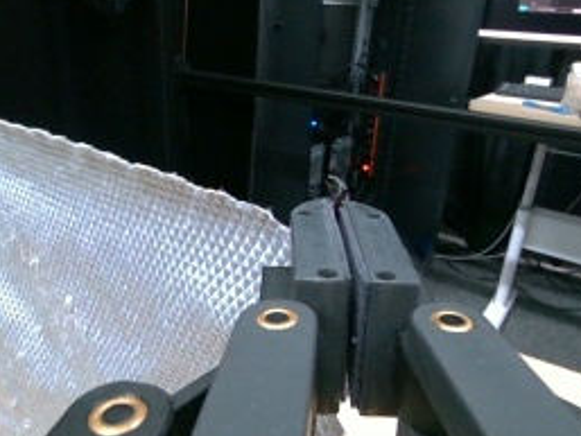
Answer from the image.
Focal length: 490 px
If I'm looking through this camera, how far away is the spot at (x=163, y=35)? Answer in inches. Somewhere near 55.4 in.
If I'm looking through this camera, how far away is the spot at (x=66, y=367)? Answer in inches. Somewhere near 7.4 in.
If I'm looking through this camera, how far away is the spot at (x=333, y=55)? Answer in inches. Somewhere near 81.0 in.
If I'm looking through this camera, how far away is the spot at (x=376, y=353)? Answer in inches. Somewhere near 3.1 in.
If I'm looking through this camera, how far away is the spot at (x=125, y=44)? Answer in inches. Somewhere near 54.5 in.
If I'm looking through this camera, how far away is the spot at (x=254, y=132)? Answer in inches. Somewhere near 67.0 in.
